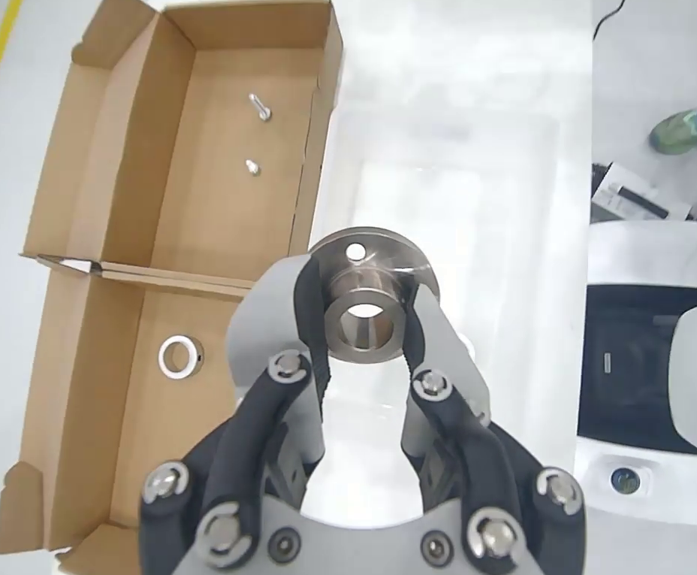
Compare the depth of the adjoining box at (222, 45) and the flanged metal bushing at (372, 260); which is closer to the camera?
Of the flanged metal bushing at (372, 260) and the adjoining box at (222, 45), the one nearer the lens is the flanged metal bushing.

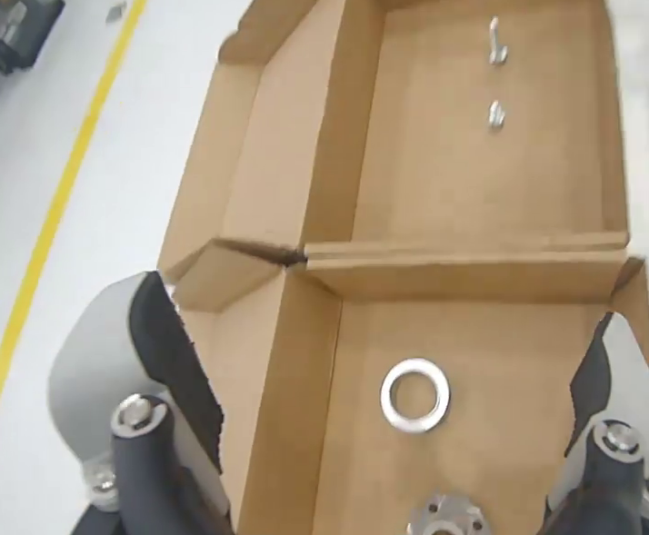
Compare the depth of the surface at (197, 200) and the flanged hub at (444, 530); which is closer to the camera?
Of the flanged hub at (444, 530) and the surface at (197, 200), the one nearer the lens is the flanged hub at (444, 530).

